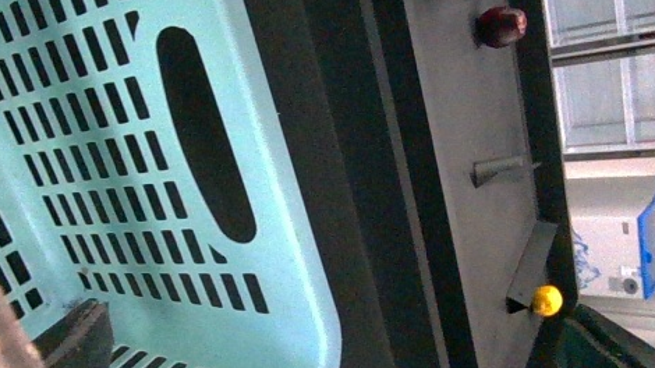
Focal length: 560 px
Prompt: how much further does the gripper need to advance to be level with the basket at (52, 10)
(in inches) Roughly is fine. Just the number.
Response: 8

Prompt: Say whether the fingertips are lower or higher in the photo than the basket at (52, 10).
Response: lower

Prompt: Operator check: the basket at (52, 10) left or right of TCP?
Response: left

